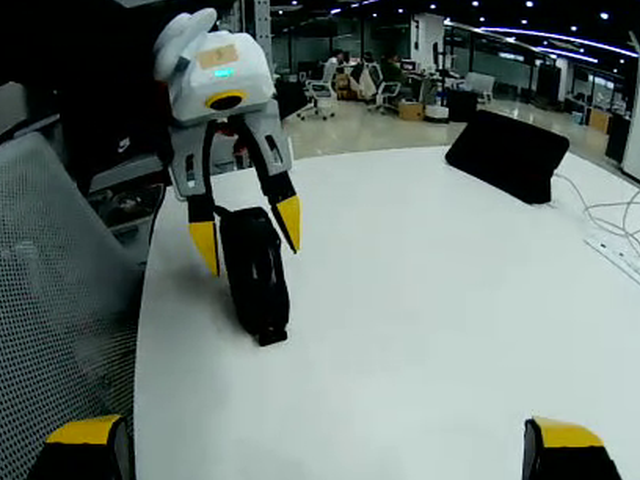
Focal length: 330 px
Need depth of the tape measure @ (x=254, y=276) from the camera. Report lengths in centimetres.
About 24.7 cm.
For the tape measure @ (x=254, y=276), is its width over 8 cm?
Nope.
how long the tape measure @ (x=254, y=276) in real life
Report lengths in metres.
About 0.108 m.
